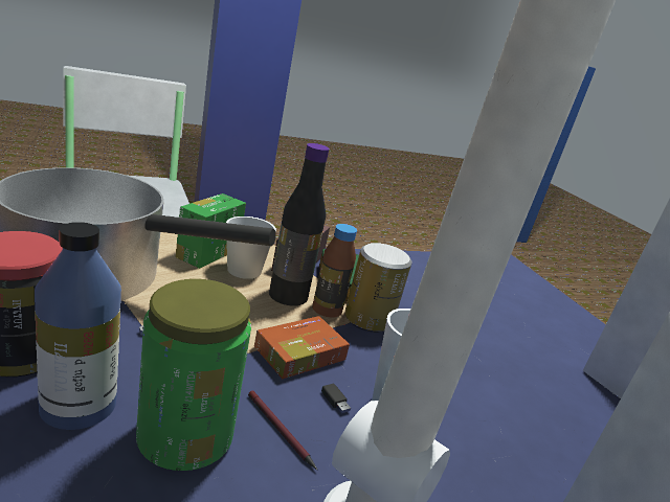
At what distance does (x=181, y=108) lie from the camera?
200.6cm

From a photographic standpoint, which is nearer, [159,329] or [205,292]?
[159,329]

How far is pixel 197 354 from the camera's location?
40.2cm

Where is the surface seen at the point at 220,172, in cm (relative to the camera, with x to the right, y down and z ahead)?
(-64.4, -44.4, 289.2)

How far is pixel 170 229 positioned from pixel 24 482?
31.8cm

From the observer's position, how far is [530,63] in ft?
0.89

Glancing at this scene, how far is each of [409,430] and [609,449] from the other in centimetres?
19.9

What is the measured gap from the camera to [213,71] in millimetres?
2637

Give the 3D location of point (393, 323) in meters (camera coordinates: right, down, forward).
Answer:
(0.065, 0.082, 0.577)

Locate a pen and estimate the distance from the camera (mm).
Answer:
[282,429], 521 mm

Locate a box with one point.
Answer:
[300, 346]

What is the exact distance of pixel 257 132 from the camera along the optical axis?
2.86 metres

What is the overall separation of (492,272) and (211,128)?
2653 mm

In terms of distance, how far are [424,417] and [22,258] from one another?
393 mm

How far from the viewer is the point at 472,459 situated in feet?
1.80

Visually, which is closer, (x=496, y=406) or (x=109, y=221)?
(x=496, y=406)

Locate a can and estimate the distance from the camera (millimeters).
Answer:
(377, 286), 698 millimeters

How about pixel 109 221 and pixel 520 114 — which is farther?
pixel 109 221

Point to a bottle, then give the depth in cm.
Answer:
(300,232), 70.3 cm

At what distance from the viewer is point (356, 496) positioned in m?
0.39

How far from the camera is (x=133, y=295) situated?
688 millimetres
